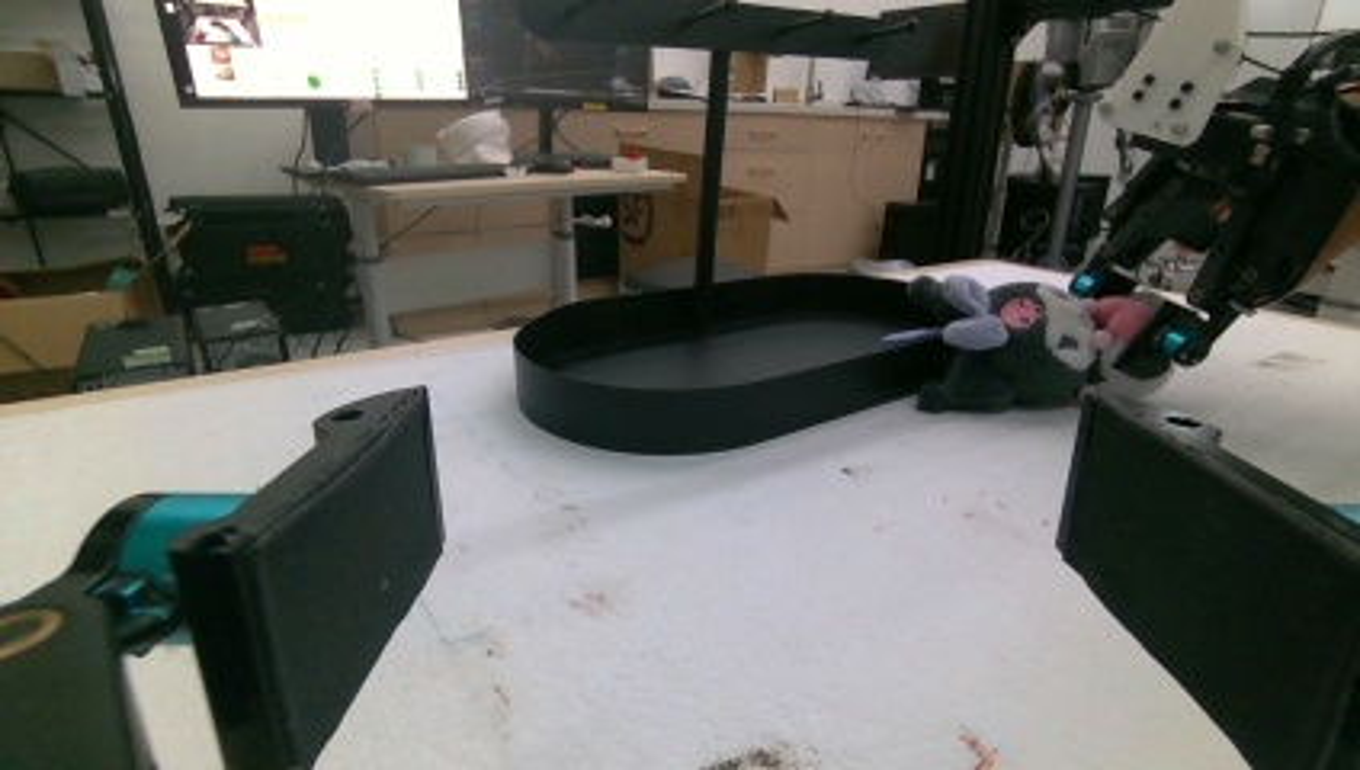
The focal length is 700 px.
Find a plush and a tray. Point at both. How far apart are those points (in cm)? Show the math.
Plush: at (1040, 341), depth ≈ 34.1 cm
Tray: at (739, 393), depth ≈ 29.9 cm
Offset in the image plane ≈ 15.4 cm
Depth offset = 34.1 - 29.9 = 4.2 cm
Total distance = √(offset in the image plane² + depth offset²) = √(15.4² + 4.2²) = 16.0 cm
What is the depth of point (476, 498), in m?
0.27
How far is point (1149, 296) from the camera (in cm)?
35.5
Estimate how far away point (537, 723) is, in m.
0.17
